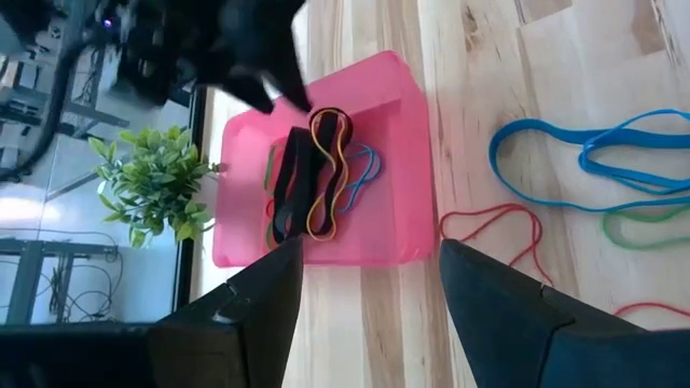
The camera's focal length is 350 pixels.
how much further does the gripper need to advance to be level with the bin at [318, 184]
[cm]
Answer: 28.7 cm
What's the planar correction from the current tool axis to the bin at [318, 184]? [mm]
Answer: left 45 mm and down 69 mm
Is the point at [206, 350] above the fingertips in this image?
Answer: no
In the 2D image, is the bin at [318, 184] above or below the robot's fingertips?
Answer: above
